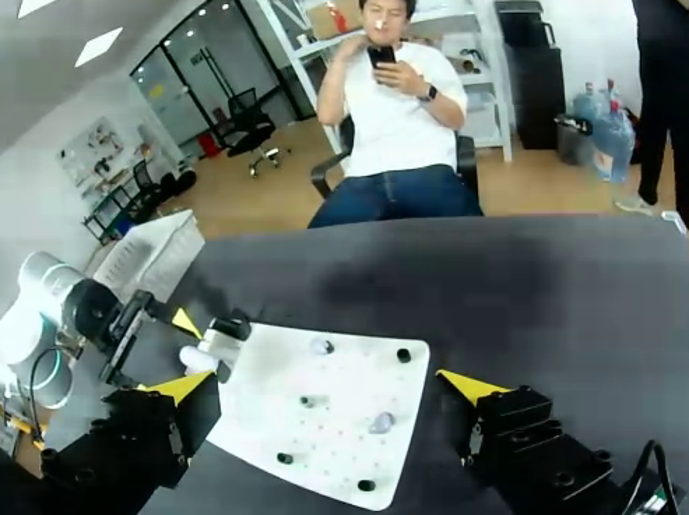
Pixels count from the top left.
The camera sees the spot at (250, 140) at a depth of 273.8 cm.
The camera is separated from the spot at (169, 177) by 379.8 cm.
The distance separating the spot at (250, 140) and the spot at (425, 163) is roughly 236.5 cm.
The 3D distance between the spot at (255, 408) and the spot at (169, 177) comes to 455.3 cm.
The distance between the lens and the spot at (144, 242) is 69.5 cm.
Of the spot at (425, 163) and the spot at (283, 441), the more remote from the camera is the spot at (425, 163).
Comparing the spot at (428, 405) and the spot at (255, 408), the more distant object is the spot at (255, 408).
